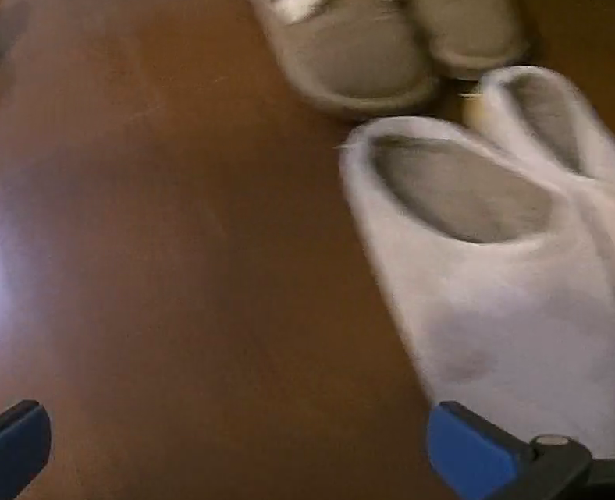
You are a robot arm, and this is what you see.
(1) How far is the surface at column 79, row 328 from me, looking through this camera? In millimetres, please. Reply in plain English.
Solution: I'd estimate 359 mm.
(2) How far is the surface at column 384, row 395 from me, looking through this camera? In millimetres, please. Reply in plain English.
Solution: I'd estimate 340 mm.
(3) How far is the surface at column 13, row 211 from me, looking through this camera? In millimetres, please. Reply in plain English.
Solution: I'd estimate 398 mm.
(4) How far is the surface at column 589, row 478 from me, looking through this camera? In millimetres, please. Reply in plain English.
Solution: I'd estimate 80 mm.
